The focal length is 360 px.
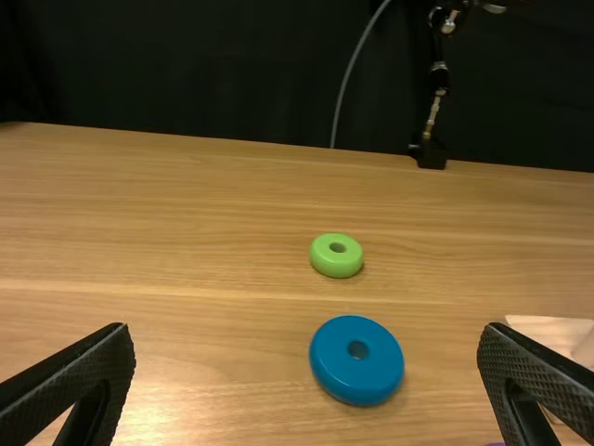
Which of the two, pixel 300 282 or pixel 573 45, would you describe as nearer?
pixel 300 282

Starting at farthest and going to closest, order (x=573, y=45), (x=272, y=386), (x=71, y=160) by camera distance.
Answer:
(x=573, y=45)
(x=71, y=160)
(x=272, y=386)

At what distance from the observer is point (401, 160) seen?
613 millimetres

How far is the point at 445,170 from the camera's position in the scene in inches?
23.44

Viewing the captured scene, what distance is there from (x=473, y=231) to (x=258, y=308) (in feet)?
0.954

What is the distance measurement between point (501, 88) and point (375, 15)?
0.910ft

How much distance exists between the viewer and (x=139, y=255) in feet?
1.110

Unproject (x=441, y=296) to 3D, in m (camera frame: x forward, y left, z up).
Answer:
(0.338, -0.132, -0.071)

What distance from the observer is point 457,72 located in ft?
2.096

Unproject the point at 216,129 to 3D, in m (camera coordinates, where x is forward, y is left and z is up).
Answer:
(0.662, 0.152, 0.167)

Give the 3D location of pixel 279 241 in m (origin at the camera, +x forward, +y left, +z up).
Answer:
(0.383, 0.021, -0.021)

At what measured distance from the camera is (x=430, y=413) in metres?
0.239

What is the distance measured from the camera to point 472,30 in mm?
606

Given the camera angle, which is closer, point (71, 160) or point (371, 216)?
point (371, 216)

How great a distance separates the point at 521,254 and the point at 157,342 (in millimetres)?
392

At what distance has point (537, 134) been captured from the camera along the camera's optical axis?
0.705 meters

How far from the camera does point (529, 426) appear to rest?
6.6 centimetres

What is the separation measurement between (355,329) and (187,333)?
0.126m

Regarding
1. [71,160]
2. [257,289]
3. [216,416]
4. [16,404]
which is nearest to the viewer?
[16,404]

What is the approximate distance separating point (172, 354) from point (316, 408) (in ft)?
0.351

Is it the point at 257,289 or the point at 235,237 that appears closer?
the point at 257,289

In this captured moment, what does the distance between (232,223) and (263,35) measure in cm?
35.8

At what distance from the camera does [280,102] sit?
0.644 meters
